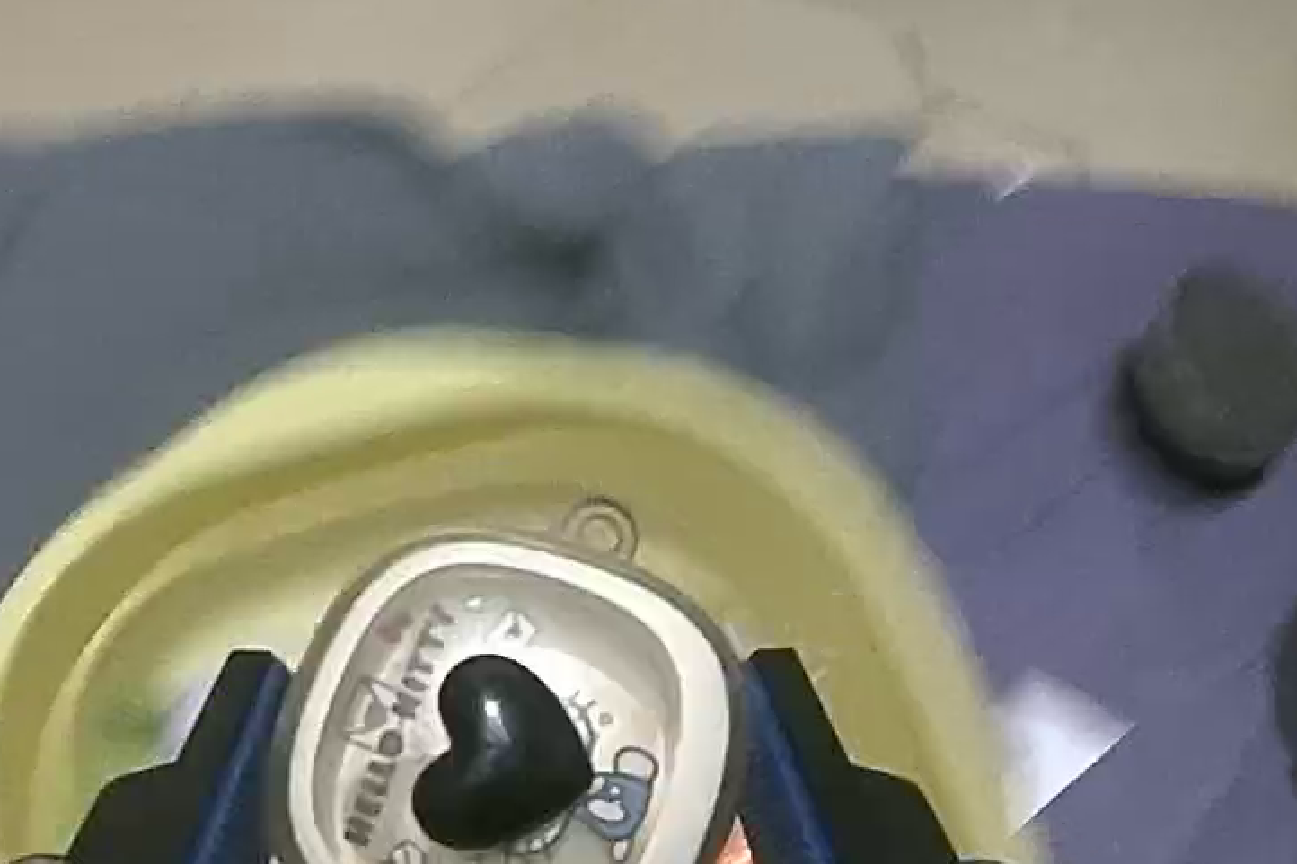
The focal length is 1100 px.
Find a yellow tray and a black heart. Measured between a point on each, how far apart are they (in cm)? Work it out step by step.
Yellow tray: at (87, 633), depth ~ 28.0 cm
Black heart: at (505, 784), depth ~ 10.7 cm
Offset in the image plane ~ 11.7 cm
Depth offset = 28.0 - 10.7 = 17.3 cm
Distance = sqrt(offset in the image plane**2 + depth offset**2) = sqrt(11.7**2 + 17.3**2) = 20.9 cm
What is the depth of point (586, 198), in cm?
36.4
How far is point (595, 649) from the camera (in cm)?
11.9
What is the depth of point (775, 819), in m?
0.098
